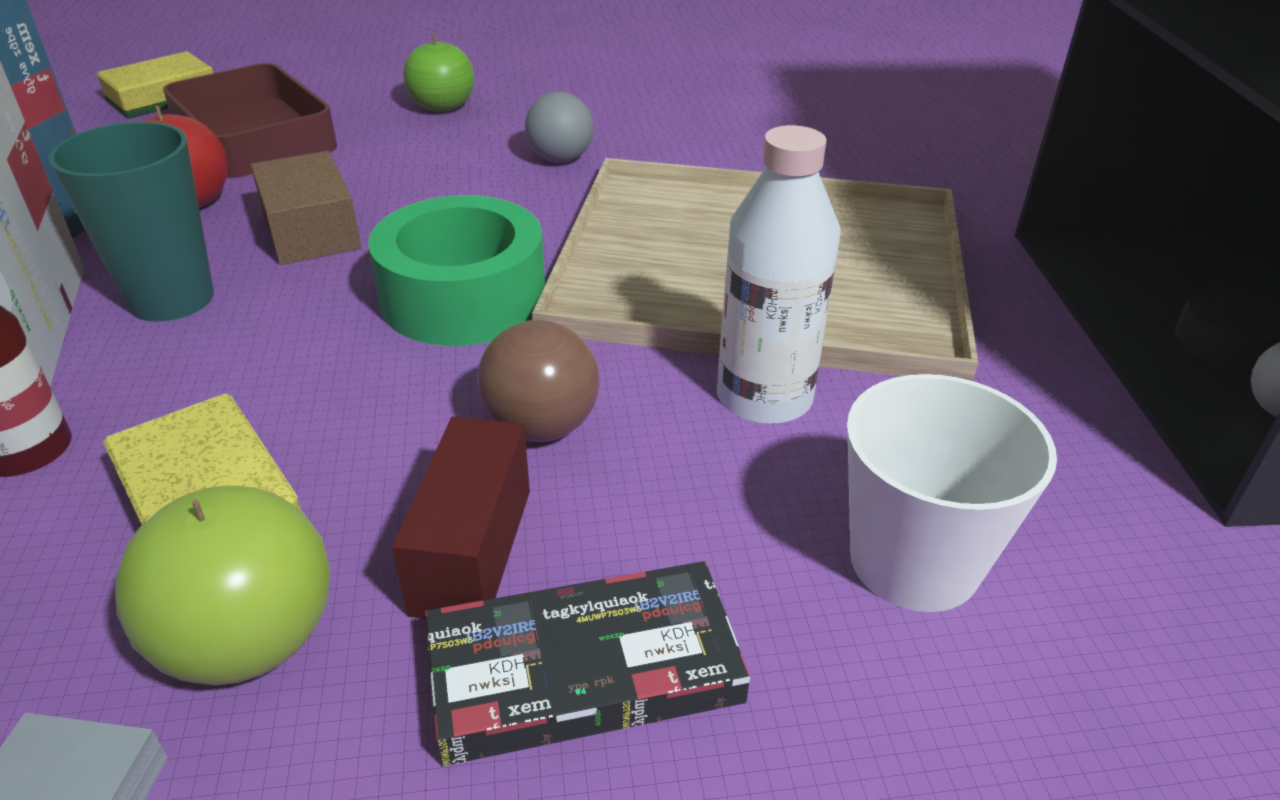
Q1. What depth does the camera see the ball @ (x=559, y=127) at?
[A] 53.8 cm
[B] 77.6 cm
A1. B

Q2. What distance is there between the sponge @ (x=147, y=82) and the ball @ (x=559, y=127)?
[A] 11.9 cm
[B] 39.6 cm
[C] 17.8 cm
[D] 26.6 cm
A2. B

Q3. closer one? the surface at (x=661, y=315) / the cup @ (x=945, y=462)
[A] the surface at (x=661, y=315)
[B] the cup @ (x=945, y=462)
A3. B

Q4. Range to the sponge @ (x=147, y=82)?
[A] 43.5 cm
[B] 174.2 cm
[C] 87.1 cm
A4. C

Q5. Identify the one closer to the camera: the surface at (x=72, y=321) or the surface at (x=938, y=540).
[A] the surface at (x=72, y=321)
[B] the surface at (x=938, y=540)
A5. B

